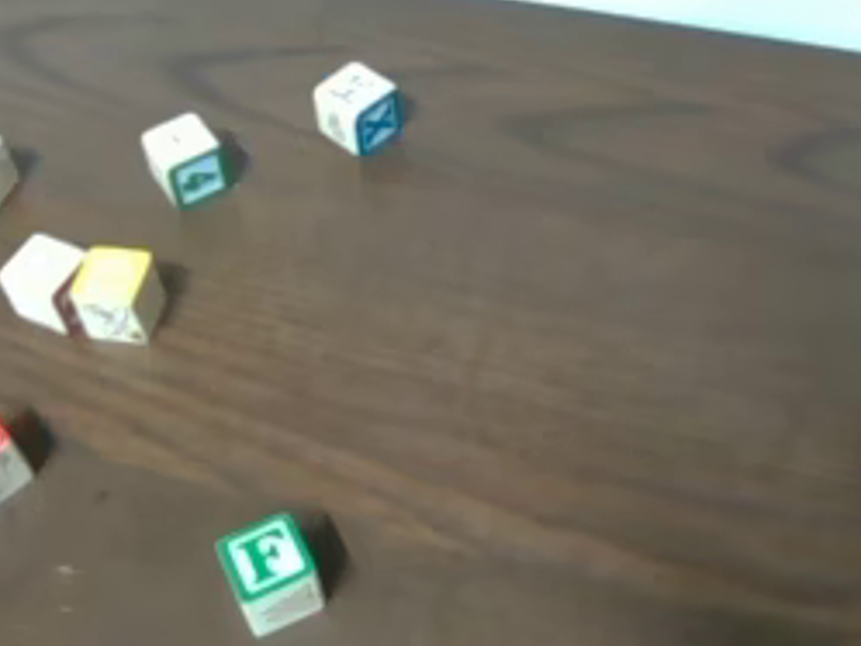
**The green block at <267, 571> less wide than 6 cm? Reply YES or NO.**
YES

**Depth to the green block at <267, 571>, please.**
16.3 in

